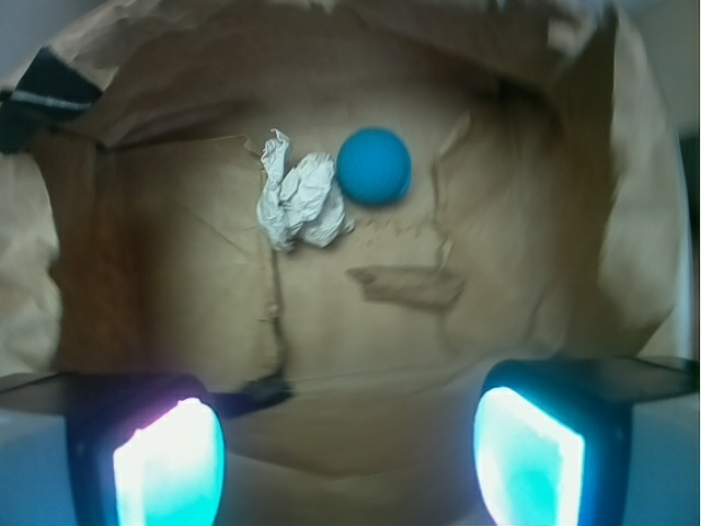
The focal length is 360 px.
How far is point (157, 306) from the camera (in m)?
0.221
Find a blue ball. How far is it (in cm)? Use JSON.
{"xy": [374, 166], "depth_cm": 18.1}
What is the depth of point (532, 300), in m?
0.220
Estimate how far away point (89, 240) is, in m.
0.198
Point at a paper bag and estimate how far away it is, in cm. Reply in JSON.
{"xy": [99, 274], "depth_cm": 20.4}
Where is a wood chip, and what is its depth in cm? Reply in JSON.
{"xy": [408, 285], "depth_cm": 20.5}
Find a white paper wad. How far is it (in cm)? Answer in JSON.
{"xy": [296, 203], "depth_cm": 17.3}
